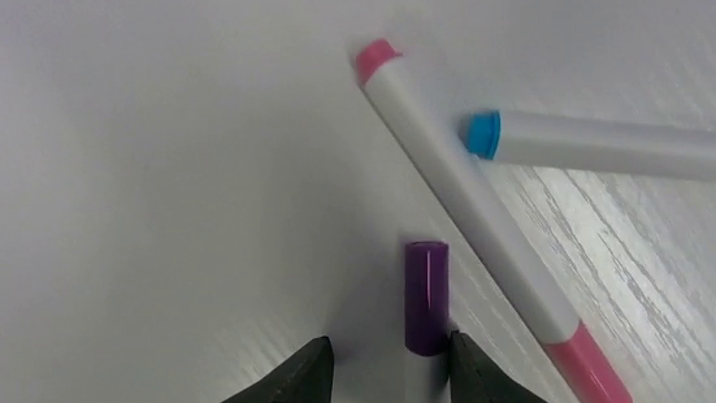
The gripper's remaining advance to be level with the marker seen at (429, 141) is 31 mm.
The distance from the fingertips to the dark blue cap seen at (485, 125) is 66 mm.
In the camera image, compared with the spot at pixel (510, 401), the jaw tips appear higher.
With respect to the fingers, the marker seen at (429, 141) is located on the right.
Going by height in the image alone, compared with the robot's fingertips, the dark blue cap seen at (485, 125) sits higher.
